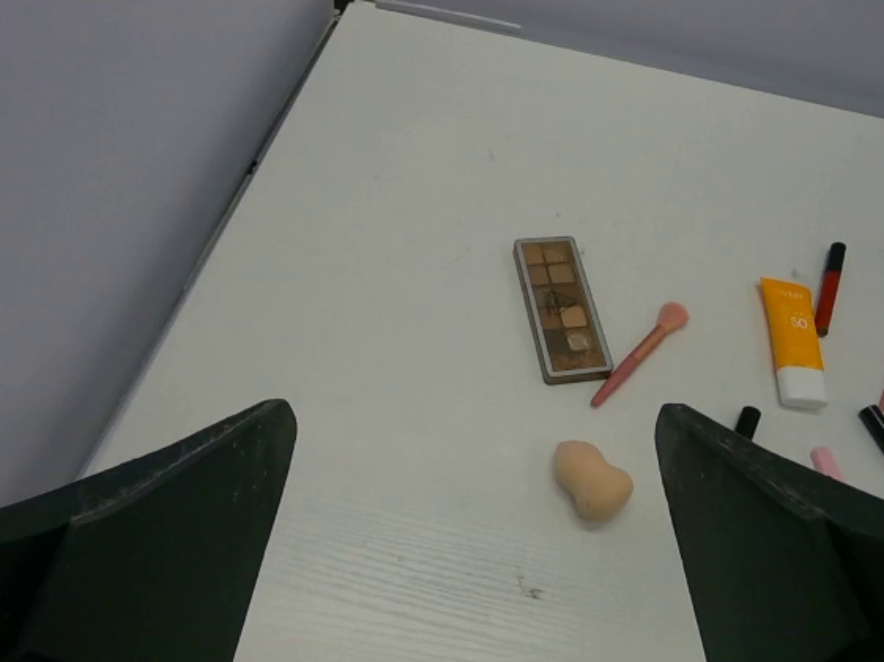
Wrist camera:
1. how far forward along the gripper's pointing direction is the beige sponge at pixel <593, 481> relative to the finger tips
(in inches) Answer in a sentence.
The fingertips would draw level with the beige sponge at pixel <593, 481> after a forward move of 3.7in.
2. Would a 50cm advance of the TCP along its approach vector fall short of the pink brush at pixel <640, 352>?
no
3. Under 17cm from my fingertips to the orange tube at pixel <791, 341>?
no
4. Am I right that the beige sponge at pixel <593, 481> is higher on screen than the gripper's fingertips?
No.
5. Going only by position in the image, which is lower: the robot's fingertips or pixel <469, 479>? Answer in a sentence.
In the image, pixel <469, 479> appears lower than the robot's fingertips.
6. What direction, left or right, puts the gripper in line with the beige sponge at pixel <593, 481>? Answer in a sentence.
To reach the beige sponge at pixel <593, 481>, the hand has to go right.
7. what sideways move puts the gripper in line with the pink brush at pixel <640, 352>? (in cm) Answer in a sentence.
To be in line with the pink brush at pixel <640, 352>, the fingertips should slide 11.1cm to the right.
